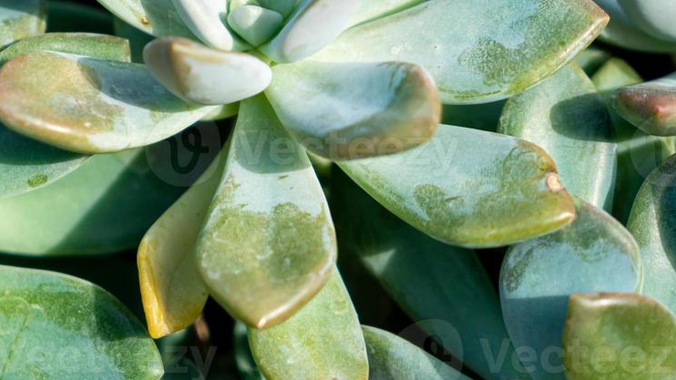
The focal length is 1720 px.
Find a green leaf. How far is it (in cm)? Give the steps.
Position in the image: (479, 36)
Edges: (319, 56), (602, 21)
Size in the image = √((602 - 319)² + (56 - 21)²) = 285 px
Actual size ≈ 4.9 cm
Depth = focal length × actual size / size in the image = 1720 × 4.9 / 285 = 29.6 cm
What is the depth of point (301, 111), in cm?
28.8
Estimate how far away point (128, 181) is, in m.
0.312
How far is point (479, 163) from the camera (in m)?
0.285
